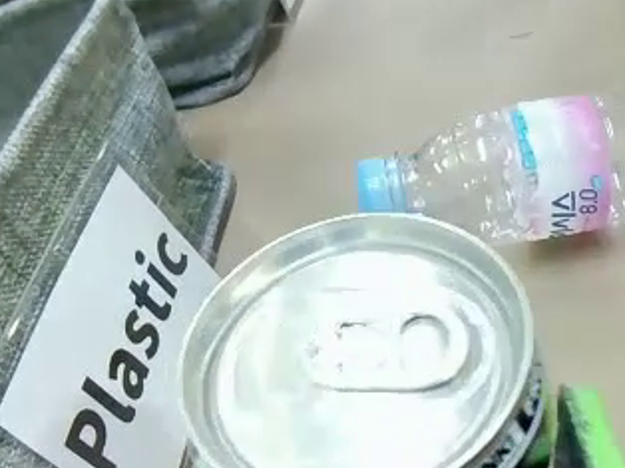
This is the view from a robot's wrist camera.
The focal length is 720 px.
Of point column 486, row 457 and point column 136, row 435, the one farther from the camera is point column 136, row 435.
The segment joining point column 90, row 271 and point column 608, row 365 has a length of 0.180 m.
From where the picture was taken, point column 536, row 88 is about 0.364 m away.
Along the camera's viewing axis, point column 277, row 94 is 0.412 m out.
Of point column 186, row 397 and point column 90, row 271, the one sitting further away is point column 90, row 271.
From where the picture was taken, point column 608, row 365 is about 0.238 m away.
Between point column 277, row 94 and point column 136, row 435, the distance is 0.240 m.
